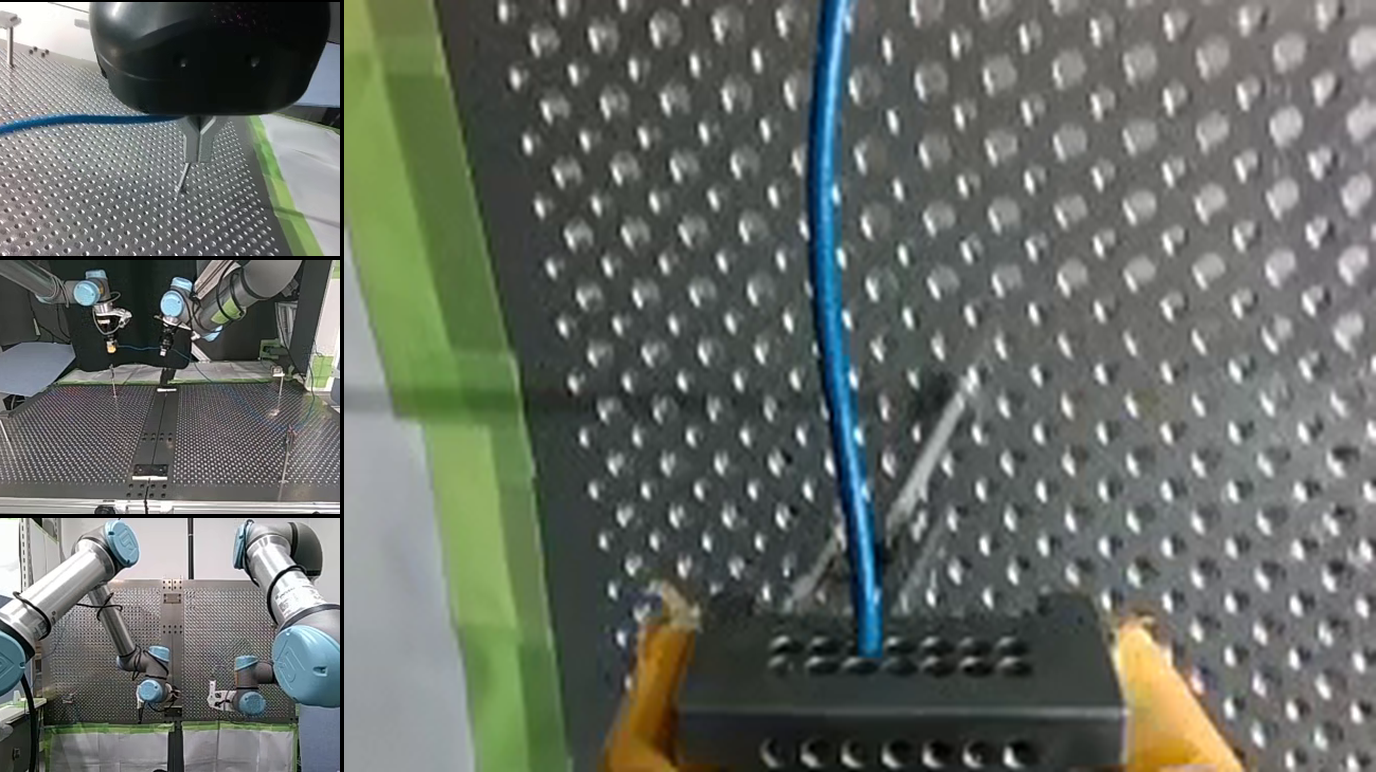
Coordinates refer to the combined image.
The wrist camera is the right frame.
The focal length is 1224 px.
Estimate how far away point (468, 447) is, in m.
0.441
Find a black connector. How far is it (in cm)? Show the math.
Pixel: (904, 683)
Endpoints: (680, 704), (1115, 693)
Apparent span = √((1115 − 680)² + (704 − 693)²) = 435 px
Real span ≈ 4.1 cm
Depth = focal length × real span / apparent span = 1224 × 4.1 / 435 = 11.5 cm
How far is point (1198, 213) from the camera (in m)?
0.358
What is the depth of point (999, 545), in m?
0.414
